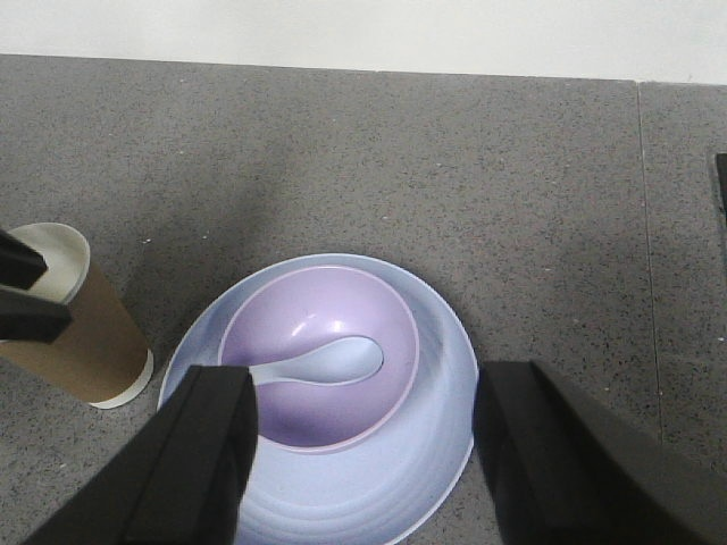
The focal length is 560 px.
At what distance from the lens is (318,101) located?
0.615 metres

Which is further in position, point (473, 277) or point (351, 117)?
point (351, 117)

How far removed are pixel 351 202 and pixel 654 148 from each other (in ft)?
0.921

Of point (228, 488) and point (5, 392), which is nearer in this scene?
point (228, 488)

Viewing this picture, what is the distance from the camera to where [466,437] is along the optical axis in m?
0.361

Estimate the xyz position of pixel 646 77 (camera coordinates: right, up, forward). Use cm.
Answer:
(28.1, 18.0, 57.3)

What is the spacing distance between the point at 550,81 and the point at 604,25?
7.2 centimetres

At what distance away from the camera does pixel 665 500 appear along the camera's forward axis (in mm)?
71

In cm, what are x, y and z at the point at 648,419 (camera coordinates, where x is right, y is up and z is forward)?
(18.6, -10.8, 37.8)

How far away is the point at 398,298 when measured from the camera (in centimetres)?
38.4

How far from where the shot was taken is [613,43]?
552mm

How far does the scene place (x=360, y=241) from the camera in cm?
49.3

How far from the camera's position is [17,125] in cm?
65.5

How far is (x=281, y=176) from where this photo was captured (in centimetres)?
55.3

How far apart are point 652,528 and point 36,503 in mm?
434

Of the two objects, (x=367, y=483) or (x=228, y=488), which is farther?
(x=367, y=483)

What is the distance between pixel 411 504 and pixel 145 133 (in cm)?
47.7

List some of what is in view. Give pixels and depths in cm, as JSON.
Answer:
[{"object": "grey speckled counter", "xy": [454, 159], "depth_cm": 54.0}, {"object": "lavender bowl", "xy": [342, 300], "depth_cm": 41.9}, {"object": "pale spoon", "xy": [331, 363], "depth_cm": 41.5}]
